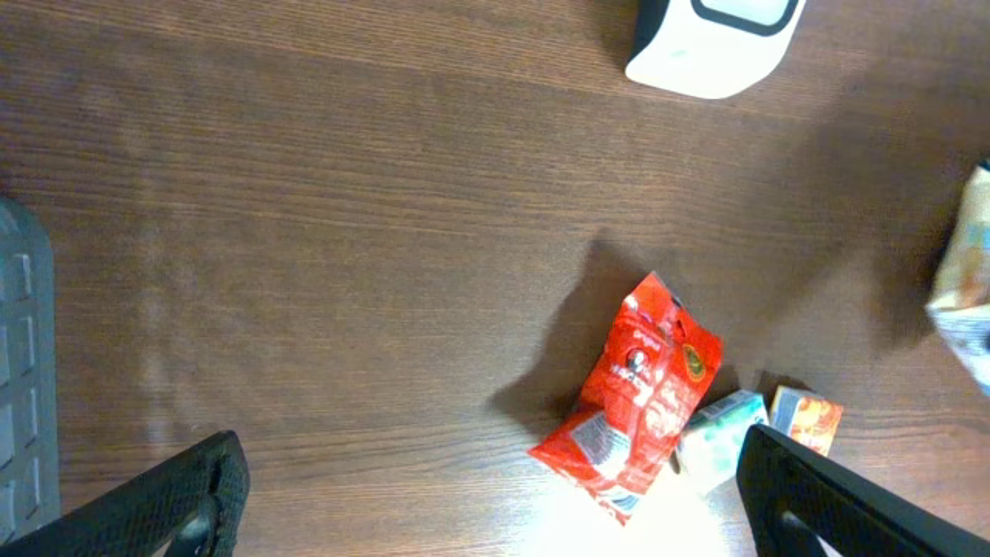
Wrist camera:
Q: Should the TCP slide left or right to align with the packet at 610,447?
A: Right.
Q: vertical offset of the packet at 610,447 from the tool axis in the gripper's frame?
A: 17.9cm down.
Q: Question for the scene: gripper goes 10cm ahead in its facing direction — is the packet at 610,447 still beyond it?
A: Yes.
